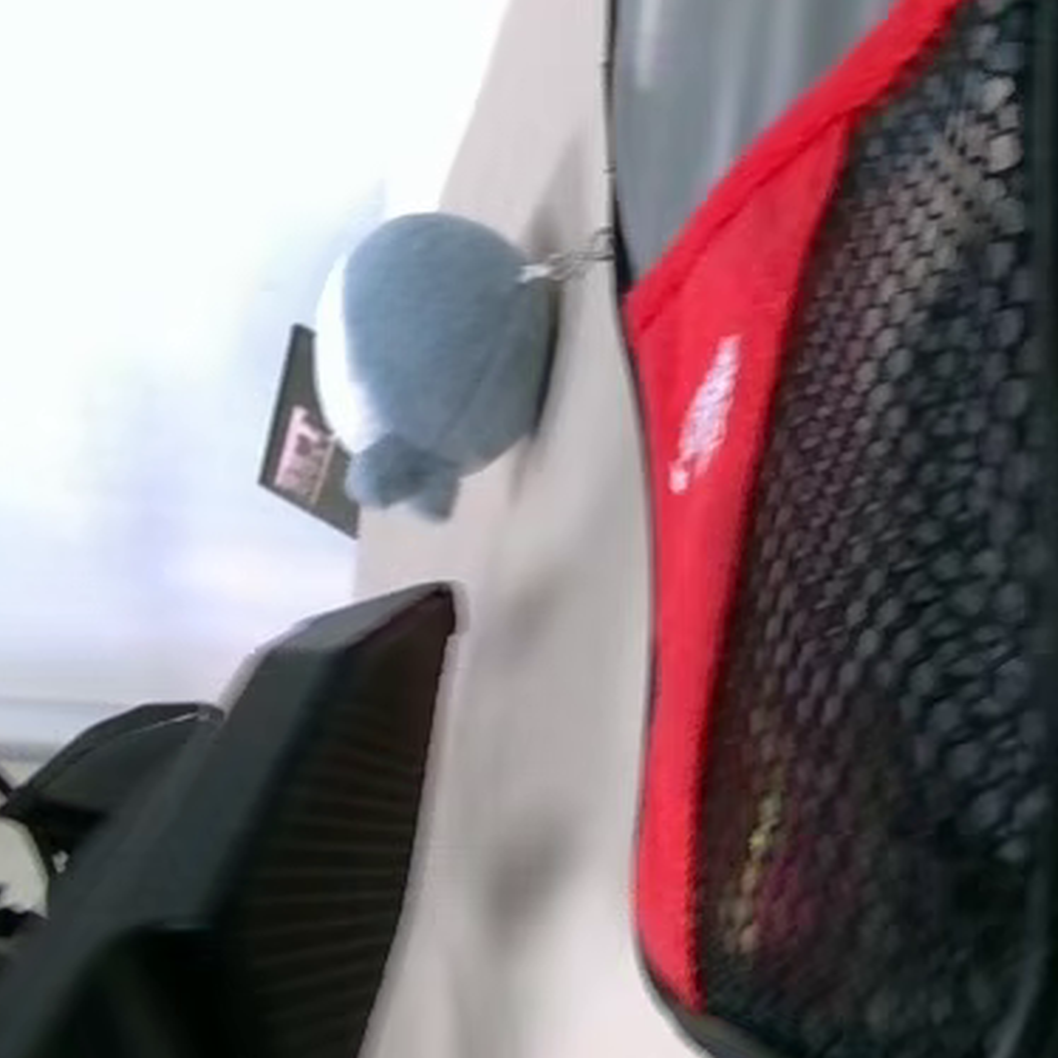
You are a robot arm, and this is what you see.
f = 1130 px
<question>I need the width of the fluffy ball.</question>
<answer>7.1 cm</answer>
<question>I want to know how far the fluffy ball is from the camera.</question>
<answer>32.3 cm</answer>
